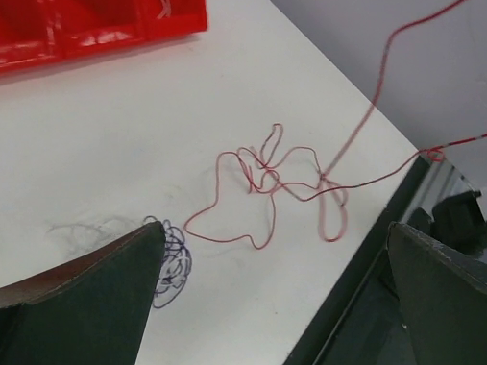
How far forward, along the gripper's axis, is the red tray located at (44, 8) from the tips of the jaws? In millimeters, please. Approximately 337 mm
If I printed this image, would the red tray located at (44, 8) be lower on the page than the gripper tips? No
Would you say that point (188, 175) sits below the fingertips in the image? No
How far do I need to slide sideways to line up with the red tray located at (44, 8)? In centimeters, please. 26.1 cm to the left
